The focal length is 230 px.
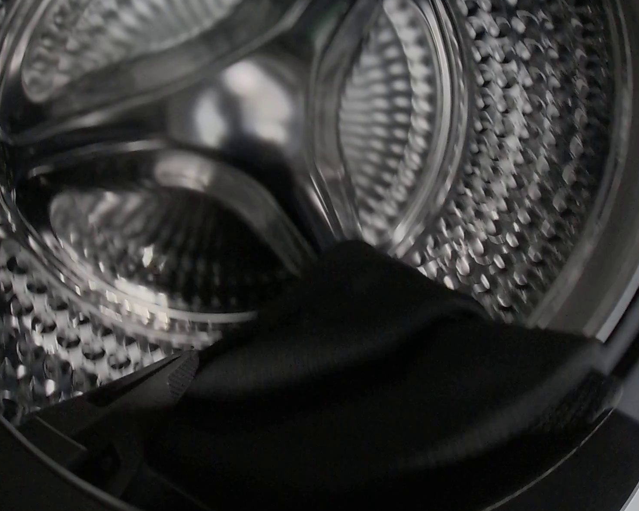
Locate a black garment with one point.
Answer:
(367, 356)

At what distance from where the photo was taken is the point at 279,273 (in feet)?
0.755

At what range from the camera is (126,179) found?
0.443 feet

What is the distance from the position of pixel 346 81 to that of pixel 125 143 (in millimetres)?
178

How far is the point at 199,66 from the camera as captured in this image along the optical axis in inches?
4.09

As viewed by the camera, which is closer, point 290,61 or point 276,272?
point 290,61

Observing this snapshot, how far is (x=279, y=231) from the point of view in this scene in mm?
205

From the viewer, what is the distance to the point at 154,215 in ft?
0.529

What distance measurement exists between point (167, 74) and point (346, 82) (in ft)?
0.435

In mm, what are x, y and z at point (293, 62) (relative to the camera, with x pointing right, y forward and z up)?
(-15, 122, 133)

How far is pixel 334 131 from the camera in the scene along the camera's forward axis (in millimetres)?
167

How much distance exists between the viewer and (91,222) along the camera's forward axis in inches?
5.47

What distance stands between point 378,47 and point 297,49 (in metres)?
0.092

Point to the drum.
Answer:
(489, 79)

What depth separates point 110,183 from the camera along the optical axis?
0.132 metres

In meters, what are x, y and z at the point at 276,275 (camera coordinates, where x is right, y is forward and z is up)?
(-0.045, 0.231, -0.021)

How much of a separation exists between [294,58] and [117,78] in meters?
0.129
